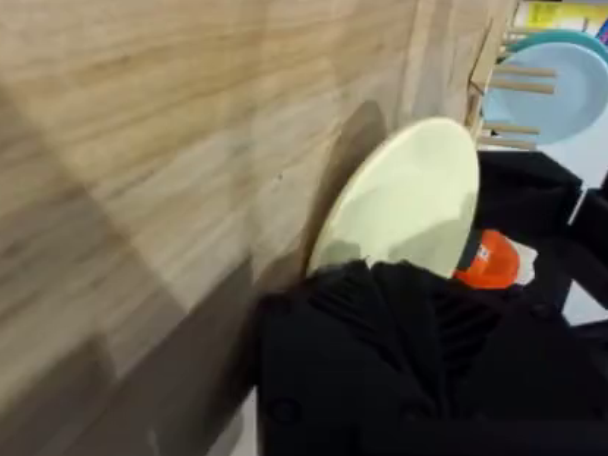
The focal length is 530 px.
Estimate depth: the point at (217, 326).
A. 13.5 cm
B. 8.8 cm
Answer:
A. 13.5 cm
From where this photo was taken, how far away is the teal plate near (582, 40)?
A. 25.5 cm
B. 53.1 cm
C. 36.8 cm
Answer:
B. 53.1 cm
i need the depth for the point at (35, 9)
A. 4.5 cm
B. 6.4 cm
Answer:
B. 6.4 cm
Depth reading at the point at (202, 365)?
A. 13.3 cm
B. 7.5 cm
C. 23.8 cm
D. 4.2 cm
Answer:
A. 13.3 cm
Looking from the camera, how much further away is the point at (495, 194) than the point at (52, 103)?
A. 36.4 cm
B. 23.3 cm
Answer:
B. 23.3 cm
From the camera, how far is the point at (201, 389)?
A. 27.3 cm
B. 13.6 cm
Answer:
B. 13.6 cm
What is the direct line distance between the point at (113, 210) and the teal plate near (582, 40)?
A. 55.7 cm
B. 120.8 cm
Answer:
A. 55.7 cm
